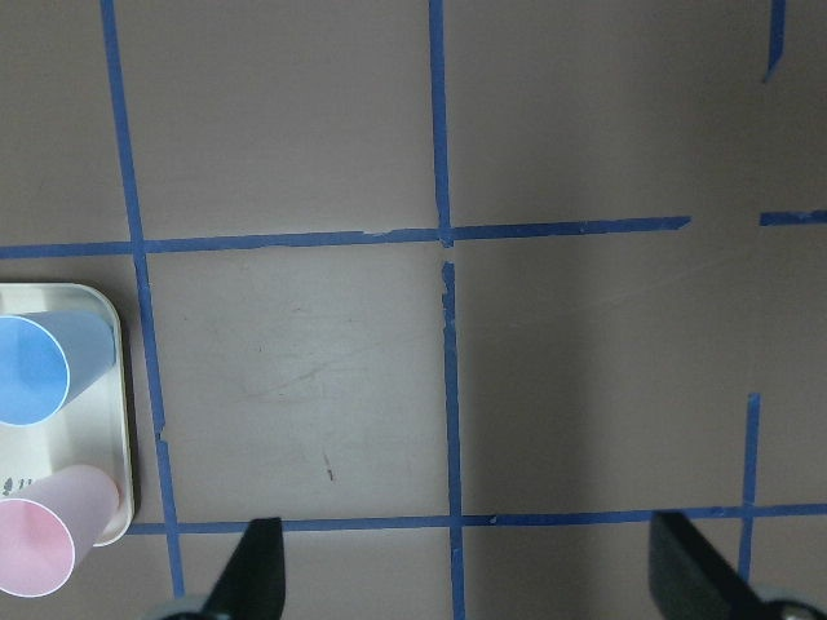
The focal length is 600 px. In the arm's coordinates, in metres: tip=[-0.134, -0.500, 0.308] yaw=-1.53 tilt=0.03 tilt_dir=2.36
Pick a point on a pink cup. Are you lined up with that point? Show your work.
Pink cup: pixel (49, 552)
Where the gripper would land: (443, 332)
Gap right in the image ≈ -0.312 m
Gap up in the image ≈ -0.161 m
Image right, in the arm's axes = (cos(yaw), sin(yaw)) = (cos(-1.53), sin(-1.53)) = (0.041, -0.999)
Image up, in the arm's axes = (-sin(yaw), cos(yaw)) = (0.999, 0.041)
Move = gap right × image right + gap up × image up = -0.312 × (0.041, -0.999) + (-0.161) × (0.999, 0.041) = (-0.174, 0.305) m
Target = tip + move = (-0.134, -0.500) + (-0.174, 0.305) = (-0.308, -0.195) m
Distance to move = √((-0.174)² + 0.305²) = 0.351 m
Lined up (within 0.02 m)? 0.351 ≥ 0.02, so no
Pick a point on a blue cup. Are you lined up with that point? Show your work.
Blue cup: pixel (73, 345)
Where the gripper would land: (443, 332)
Gap right in the image ≈ -0.256 m
Gap up in the image ≈ 0.007 m (measured parallel to the ground, though from here the point appears below the landing spot)
Image right, in the arm's axes = (cos(yaw), sin(yaw)) = (cos(-1.53), sin(-1.53)) = (0.041, -0.999)
Image up, in the arm's axes = (-sin(yaw), cos(yaw)) = (0.999, 0.041)
Move = gap right × image right + gap up × image up = -0.256 × (0.041, -0.999) + 0.007 × (0.999, 0.041) = (-0.004, 0.256) m
Target = tip + move = (-0.134, -0.500) + (-0.004, 0.256) = (-0.138, -0.244) m
Distance to move = √((-0.004)² + 0.256²) = 0.256 m
Lined up (within 0.02 m)? 0.256 ≥ 0.02, so no
